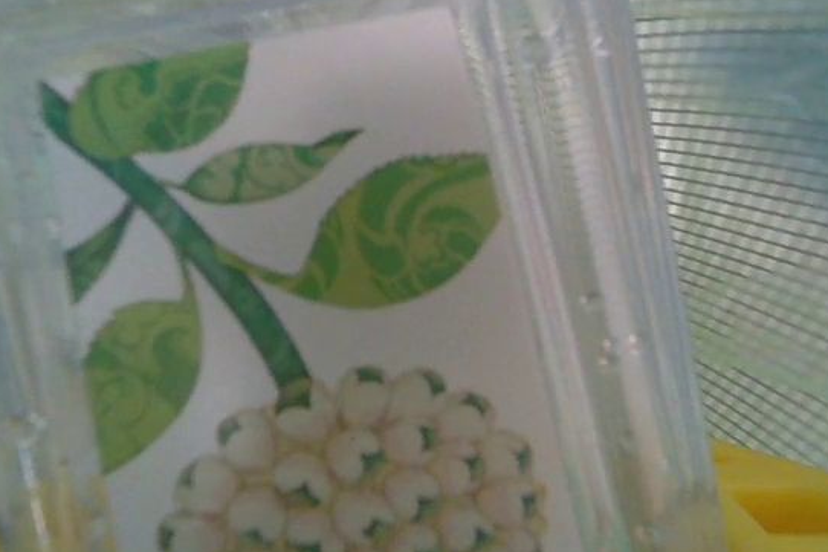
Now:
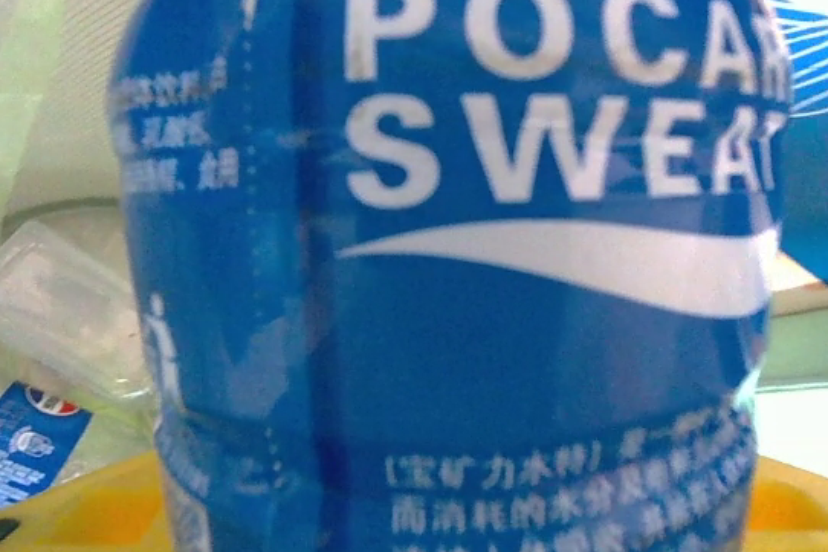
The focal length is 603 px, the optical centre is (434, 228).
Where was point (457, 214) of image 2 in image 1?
out of view
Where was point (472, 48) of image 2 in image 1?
out of view
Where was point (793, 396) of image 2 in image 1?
out of view
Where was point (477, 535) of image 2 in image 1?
out of view
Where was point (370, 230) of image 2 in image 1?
out of view
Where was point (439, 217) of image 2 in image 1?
out of view
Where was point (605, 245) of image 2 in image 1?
out of view
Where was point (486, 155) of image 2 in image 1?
out of view
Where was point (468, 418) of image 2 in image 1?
out of view
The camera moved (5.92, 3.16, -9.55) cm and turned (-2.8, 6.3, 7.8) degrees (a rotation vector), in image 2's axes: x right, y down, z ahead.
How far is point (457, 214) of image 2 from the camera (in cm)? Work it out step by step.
In image 1: out of view, so can't triangulate
Depth ≈ 5.4 cm
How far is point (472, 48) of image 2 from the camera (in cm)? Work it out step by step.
In image 1: out of view, so can't triangulate
Depth ≈ 5.3 cm
